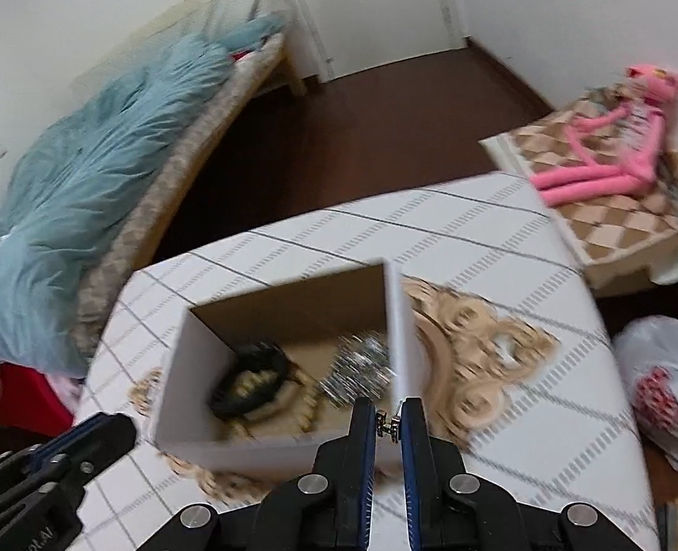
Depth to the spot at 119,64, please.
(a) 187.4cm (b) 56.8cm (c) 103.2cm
(a)
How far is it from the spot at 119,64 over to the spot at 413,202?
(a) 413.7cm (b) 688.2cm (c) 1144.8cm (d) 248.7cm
(d)
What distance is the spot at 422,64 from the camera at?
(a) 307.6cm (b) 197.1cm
(b)
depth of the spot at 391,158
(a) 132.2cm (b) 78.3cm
(a)
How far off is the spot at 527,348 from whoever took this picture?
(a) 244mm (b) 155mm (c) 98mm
(a)
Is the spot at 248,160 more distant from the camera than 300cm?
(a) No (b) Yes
(a)
